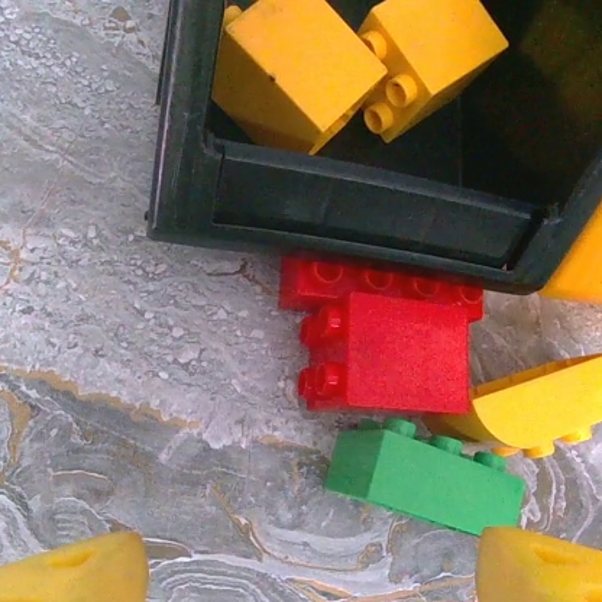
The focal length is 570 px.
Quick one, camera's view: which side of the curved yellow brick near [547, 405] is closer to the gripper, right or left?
left
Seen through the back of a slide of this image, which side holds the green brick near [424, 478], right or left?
left
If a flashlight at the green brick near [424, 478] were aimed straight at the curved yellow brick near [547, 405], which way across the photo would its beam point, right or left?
right
